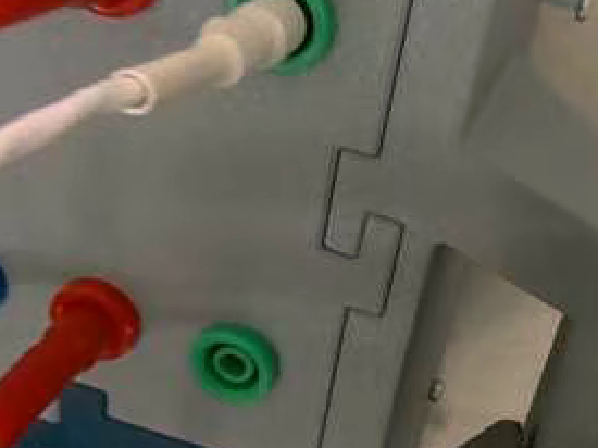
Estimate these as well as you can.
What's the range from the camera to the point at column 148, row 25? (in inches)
5.2 inches
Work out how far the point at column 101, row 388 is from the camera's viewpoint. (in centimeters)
16.6 centimeters
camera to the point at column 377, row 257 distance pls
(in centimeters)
13.5 centimeters
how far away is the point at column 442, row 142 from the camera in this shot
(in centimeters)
12.4 centimeters
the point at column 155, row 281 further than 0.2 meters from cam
No
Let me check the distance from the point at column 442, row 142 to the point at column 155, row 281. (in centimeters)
5.3 centimeters
